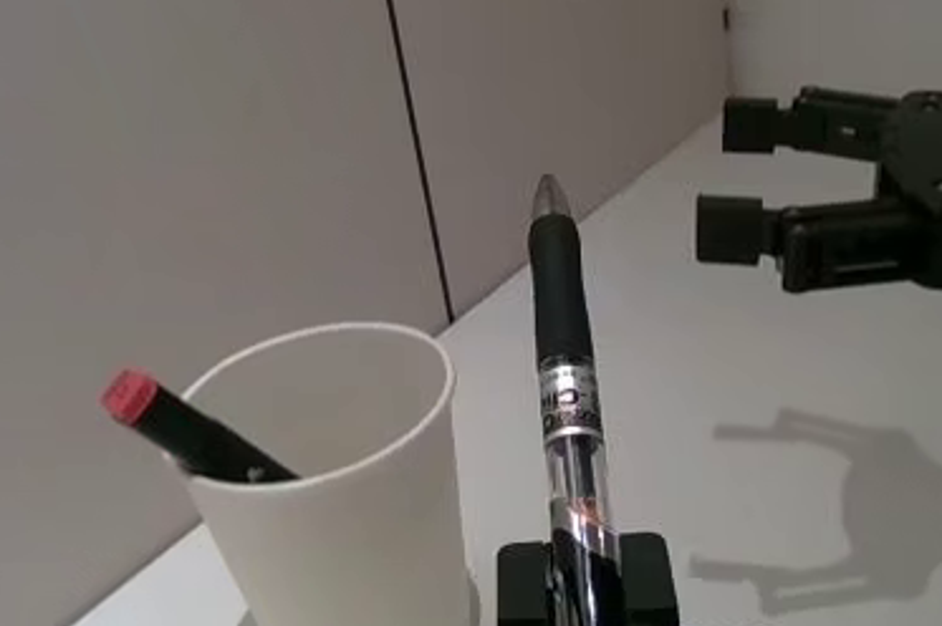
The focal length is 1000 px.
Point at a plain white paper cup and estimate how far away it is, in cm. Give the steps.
Position in the image: (347, 559)
Endpoints: (214, 537), (459, 519)
Size in the image = sqrt((459 - 214)**2 + (537 - 519)**2) = 246 px
Physical size ~ 7.4 cm
Depth = focal length * physical size / size in the image = 1000 * 7.4 / 246 = 30.1 cm
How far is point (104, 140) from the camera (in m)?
0.378
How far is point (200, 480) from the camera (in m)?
0.274
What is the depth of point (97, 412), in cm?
39.1
